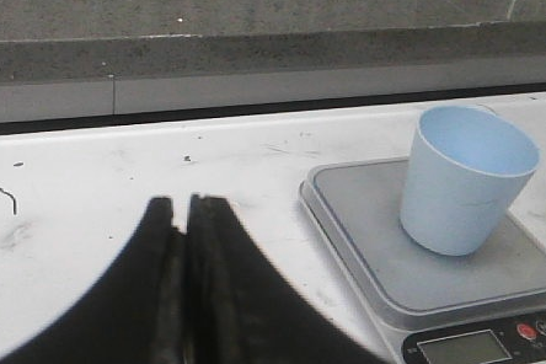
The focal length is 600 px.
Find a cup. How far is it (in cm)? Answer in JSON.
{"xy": [470, 176], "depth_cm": 36.6}
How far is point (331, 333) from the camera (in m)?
0.074
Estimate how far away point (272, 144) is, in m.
0.576
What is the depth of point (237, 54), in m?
0.565
